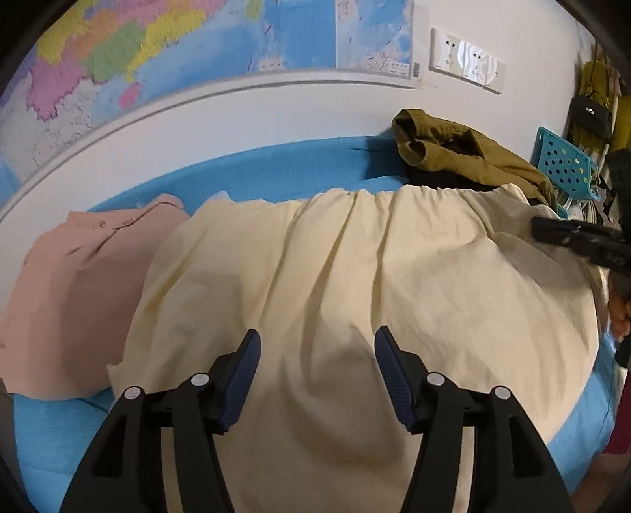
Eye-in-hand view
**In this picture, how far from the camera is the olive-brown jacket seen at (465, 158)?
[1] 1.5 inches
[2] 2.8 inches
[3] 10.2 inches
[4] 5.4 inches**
3

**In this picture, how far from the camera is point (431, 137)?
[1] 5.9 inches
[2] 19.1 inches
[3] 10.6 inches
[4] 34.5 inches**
3

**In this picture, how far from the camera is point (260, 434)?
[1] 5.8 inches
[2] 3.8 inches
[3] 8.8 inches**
2

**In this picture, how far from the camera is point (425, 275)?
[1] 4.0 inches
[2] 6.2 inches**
2

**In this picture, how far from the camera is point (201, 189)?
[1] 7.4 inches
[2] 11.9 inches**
2

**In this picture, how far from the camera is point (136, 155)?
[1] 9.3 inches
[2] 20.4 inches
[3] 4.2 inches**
1

